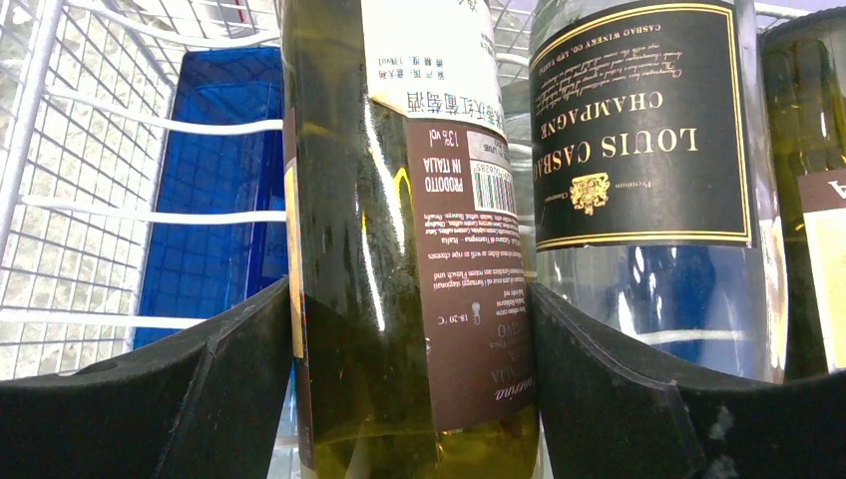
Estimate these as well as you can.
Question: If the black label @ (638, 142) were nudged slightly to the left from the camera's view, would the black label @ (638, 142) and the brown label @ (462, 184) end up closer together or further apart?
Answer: closer together

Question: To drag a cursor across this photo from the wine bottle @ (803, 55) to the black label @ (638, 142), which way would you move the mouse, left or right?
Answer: left

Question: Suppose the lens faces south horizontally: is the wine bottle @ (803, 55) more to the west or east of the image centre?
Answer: west

